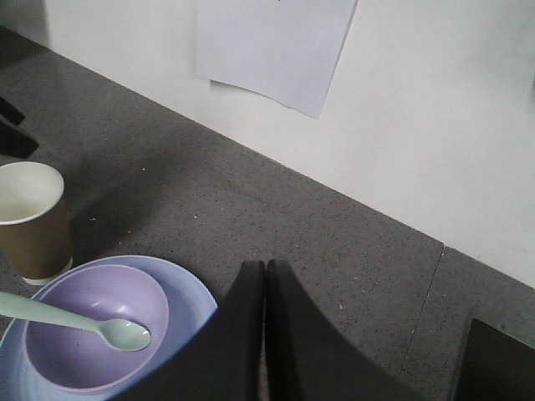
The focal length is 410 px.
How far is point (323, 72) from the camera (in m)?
0.563
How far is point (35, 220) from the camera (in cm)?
41.1
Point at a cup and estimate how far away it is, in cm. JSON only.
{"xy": [34, 223], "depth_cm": 41.3}
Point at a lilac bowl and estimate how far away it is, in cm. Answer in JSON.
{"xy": [73, 358], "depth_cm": 42.5}
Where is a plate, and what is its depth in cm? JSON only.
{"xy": [165, 273], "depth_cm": 49.8}
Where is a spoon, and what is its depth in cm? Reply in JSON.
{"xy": [123, 334], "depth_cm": 43.8}
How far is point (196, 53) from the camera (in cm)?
62.0
